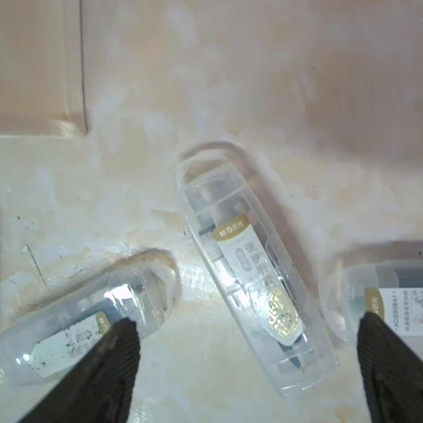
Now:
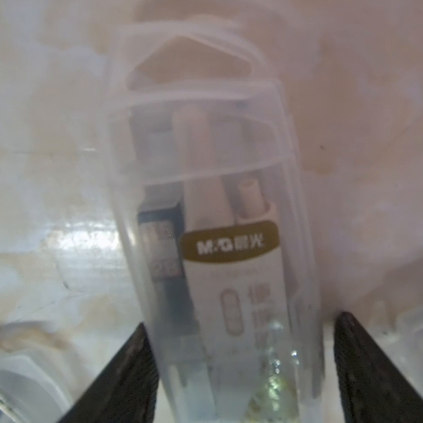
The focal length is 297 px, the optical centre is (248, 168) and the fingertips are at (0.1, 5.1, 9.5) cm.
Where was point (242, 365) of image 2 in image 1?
[257, 285]
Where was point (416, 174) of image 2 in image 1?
[359, 206]
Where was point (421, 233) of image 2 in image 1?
[361, 236]
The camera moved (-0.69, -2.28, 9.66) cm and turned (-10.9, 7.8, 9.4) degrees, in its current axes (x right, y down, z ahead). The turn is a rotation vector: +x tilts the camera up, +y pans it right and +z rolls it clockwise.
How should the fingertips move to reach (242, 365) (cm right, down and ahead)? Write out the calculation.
In image 1: (257, 285)
Lens distortion: small
Without the rotation = (257, 285) rotated by (10.9, -7.8, -9.4) degrees = (231, 224)
Disparity in y = 224 - 365 = -141 px
Pixels from centre = 224 - 168 = 56 px
Depth = (focal length * move down - pixels from centre * move ahead) / disparity = (297 * (-2.28) - 56 * 9.66) / (-141) = (-677.16 - 540.96) / (-141) = -1218.12 / (-141) = 8.6 cm
Right of the camera ~ -0.2 cm
Down from the camera ~ 5.4 cm
From the fingertips = (right, down, depth) - fingertips = (-0.2, 5.4, 8.6) - (0.1, 5.1, 9.5) = (-0.3, 0.3, -0.9) cm
Would closing now pinch that exact spot? yes
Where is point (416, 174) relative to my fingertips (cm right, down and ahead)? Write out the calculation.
In image 1: (359, 206)
Lens distortion: small
Without the rotation = (359, 206) rotated by (10.9, -7.8, -9.4) degrees = (315, 134)
Disparity in x = 315 - 416 = -101 px
Pixels from centre = 315 - 248 = 67 px
Depth = (focal length * move right - pixels from centre * move ahead) / disparity = (297 * (-0.69) - 67 * 9.66) / (-101) = (-204.93 - 647.22) / (-101) = -852.15 / (-101) = 8.4 cm
Right of the camera = (x - centre x) * depth / focal length = (416 - 248) * 8.4 / 297 = 4.8 cm
Down from the camera = (y - centre y) * depth / focal length = (174 - 168) * 8.4 / 297 = 0.2 cm
From the fingertips = (right, down, depth) - fingertips = (4.8, 0.2, 8.4) - (0.1, 5.1, 9.5) = (4.7, -4.9, -1.1) cm
Would closing now pinch that exact spot? no
